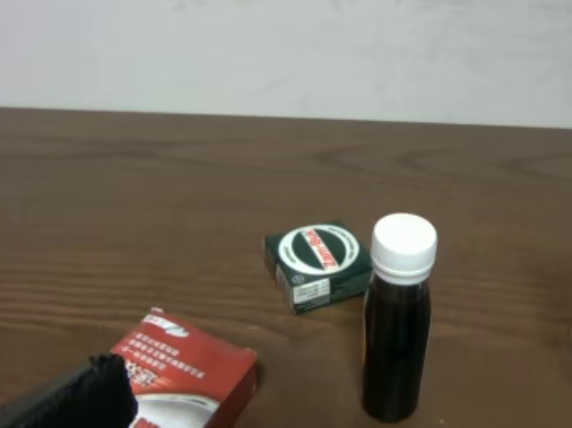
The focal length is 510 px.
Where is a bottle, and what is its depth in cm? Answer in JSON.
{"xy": [405, 239], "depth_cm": 22.9}
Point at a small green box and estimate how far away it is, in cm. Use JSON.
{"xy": [317, 258], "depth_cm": 34.9}
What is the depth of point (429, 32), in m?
0.564
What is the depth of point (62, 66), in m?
0.590
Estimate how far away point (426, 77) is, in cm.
59.3
